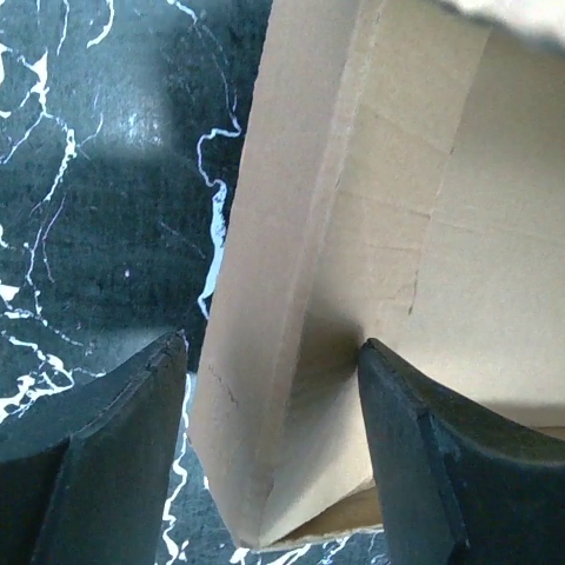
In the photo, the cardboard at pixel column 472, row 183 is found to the right of the gripper.
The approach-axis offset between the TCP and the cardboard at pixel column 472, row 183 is 73 millimetres.
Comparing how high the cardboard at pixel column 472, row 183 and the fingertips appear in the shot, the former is higher.
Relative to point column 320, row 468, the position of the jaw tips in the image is higher.
